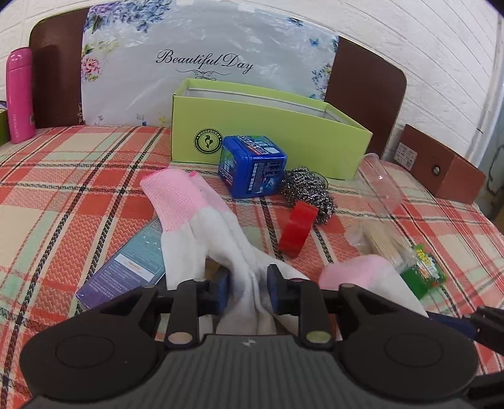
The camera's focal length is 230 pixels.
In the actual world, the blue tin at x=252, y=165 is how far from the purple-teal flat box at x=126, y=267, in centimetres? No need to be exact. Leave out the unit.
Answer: 15
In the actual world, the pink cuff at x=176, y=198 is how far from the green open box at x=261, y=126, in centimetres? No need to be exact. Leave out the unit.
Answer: 16
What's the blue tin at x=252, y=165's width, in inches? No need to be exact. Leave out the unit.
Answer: 3
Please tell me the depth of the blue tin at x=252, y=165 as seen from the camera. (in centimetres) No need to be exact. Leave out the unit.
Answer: 23
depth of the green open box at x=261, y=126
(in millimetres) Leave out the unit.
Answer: 269
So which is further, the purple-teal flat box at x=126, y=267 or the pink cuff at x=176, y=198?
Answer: pink cuff
